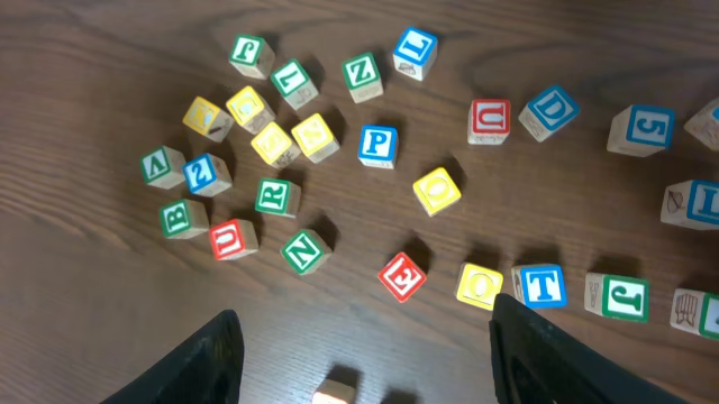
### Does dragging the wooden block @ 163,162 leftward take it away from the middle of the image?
yes

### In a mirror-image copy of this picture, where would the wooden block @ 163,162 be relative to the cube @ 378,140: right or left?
right

